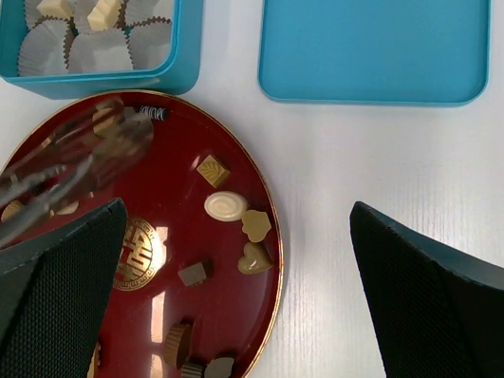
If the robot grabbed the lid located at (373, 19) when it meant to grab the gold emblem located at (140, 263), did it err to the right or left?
Right.
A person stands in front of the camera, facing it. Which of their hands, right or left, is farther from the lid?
Right.
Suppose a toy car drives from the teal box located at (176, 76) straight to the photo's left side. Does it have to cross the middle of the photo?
No.
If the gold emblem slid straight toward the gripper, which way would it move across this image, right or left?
Right.
